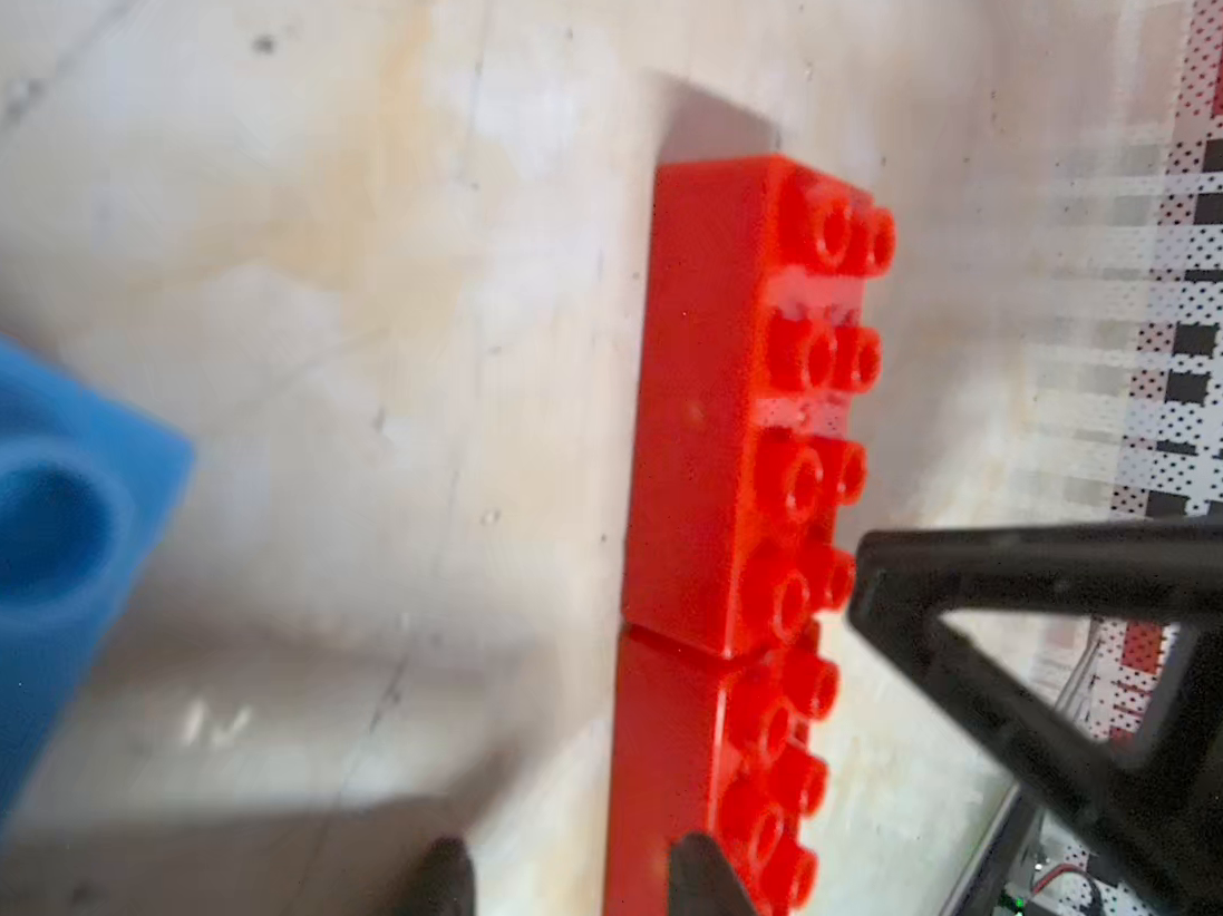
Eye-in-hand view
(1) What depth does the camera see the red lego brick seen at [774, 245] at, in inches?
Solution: 3.7 in
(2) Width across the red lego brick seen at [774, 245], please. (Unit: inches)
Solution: 1.2 in
